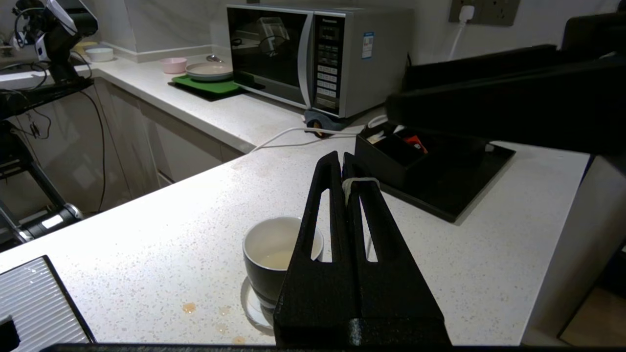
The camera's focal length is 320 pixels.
Depth estimate for pixel (456, 247), please. Give it in cm.
Answer: approx. 49.8cm
Depth estimate for pixel (339, 126), please. Give it in cm.
Answer: approx. 85.8cm
Depth estimate for pixel (61, 205), please. Give it in cm.
Answer: approx. 111.3cm
Depth estimate for pixel (190, 287), please. Give it in cm.
Answer: approx. 42.5cm
Depth estimate for pixel (243, 113), please. Give it in cm.
Answer: approx. 96.3cm
Depth estimate for pixel (586, 207), please. Give it in cm.
Answer: approx. 83.0cm
Find the depth of pixel (231, 137). Give it in cm.
Answer: approx. 84.8cm
